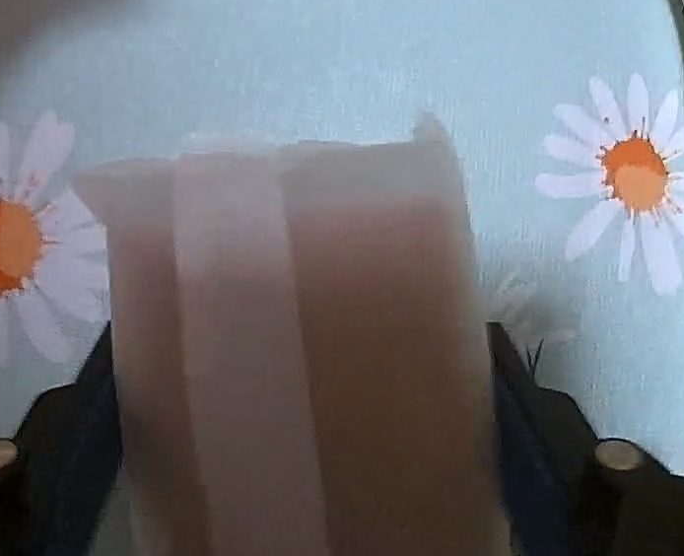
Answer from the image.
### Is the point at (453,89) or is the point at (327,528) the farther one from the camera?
the point at (453,89)

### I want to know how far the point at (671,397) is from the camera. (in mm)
121mm

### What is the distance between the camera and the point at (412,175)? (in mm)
112mm

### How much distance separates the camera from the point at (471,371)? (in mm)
105mm

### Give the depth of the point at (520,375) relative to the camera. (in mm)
101mm

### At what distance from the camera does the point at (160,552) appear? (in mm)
104mm

